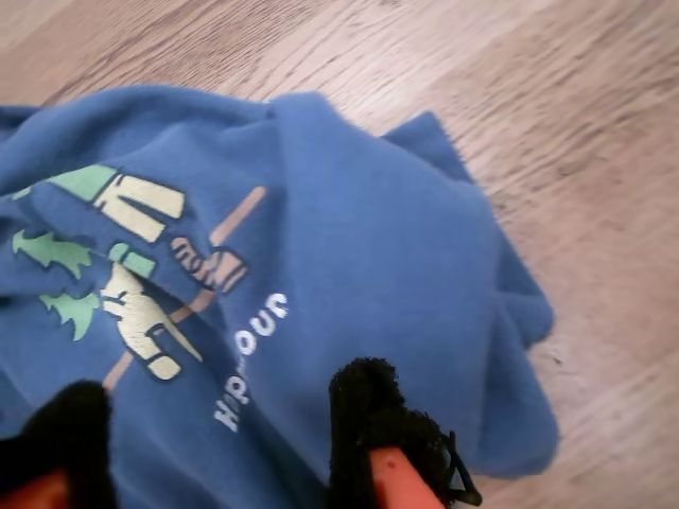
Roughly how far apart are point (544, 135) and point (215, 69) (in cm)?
16.5

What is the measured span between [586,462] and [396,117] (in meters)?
0.161

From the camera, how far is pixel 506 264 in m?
0.145

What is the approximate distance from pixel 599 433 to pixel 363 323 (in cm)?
10.5

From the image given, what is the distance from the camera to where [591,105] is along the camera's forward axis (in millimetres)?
151

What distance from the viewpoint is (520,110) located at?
0.158 meters

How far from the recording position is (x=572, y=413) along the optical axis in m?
0.138

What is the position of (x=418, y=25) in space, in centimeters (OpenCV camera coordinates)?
(5.3, -11.0, 17.4)

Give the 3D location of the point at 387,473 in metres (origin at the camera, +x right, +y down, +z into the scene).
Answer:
(0.016, 0.045, 0.074)

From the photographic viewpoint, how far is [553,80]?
0.156m

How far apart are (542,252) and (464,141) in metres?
0.058

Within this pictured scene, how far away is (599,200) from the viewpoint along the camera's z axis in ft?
0.479

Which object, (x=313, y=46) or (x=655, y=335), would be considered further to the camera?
(x=313, y=46)

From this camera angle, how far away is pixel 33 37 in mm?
233

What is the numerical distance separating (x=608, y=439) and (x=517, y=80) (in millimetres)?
151

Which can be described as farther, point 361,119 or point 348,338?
point 361,119

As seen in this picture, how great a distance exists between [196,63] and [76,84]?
80mm

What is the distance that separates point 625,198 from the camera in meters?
0.144

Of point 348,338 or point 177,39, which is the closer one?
point 348,338

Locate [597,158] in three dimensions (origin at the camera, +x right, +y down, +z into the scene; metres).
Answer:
(0.119, -0.039, 0.148)

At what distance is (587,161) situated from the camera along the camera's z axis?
149 millimetres
